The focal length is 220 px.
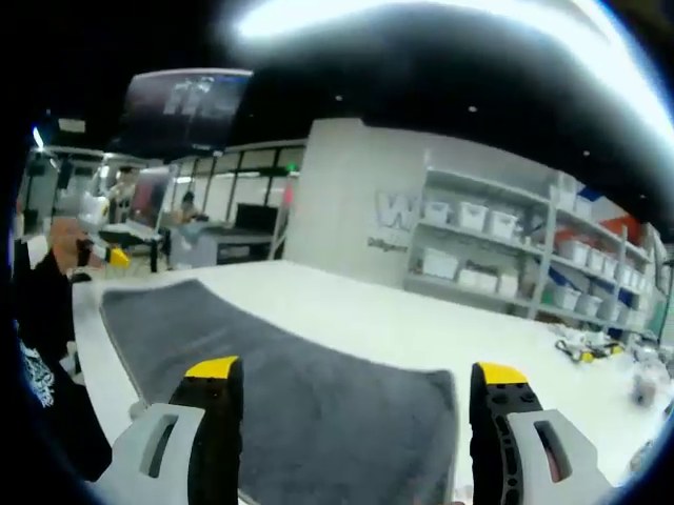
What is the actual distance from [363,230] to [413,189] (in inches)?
32.67

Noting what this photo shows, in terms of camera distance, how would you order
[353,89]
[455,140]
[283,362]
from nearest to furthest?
[283,362]
[353,89]
[455,140]

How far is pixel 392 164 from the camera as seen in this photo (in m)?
2.71

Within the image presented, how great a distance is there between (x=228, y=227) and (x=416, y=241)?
8.314 feet

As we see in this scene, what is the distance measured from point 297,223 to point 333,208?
0.54m

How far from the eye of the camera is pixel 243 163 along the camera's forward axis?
3916 millimetres

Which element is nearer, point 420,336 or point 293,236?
point 420,336

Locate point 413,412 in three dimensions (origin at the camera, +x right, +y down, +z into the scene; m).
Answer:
(0.088, 0.217, 0.261)

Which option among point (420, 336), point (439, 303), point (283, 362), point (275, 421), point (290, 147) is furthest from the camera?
point (290, 147)

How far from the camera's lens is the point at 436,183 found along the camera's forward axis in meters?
2.40

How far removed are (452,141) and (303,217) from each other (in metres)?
2.27

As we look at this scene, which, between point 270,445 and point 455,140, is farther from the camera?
point 455,140

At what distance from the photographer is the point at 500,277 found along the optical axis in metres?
2.11

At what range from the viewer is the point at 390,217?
2.76m

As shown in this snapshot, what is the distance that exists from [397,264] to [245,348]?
8.306 feet

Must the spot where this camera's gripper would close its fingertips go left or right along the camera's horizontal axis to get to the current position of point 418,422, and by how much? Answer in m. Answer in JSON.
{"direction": "right", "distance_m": 0.080}

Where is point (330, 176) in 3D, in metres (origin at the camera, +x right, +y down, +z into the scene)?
(-0.292, -1.145, 2.804)

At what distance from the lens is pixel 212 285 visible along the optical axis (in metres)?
0.61

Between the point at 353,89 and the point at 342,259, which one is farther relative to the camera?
the point at 342,259

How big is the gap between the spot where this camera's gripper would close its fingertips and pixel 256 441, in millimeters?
187

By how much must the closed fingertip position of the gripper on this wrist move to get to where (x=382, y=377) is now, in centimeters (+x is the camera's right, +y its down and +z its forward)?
(4.1, 14.2, 22.1)

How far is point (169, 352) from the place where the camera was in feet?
0.82

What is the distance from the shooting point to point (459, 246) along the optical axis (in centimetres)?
252.1

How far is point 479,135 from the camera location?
7.139ft

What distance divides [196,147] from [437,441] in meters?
0.93

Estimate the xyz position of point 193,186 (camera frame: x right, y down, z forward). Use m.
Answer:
(-4.003, -1.914, 4.358)

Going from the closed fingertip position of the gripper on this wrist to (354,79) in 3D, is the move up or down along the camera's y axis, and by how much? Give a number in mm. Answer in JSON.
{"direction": "up", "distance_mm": 2080}
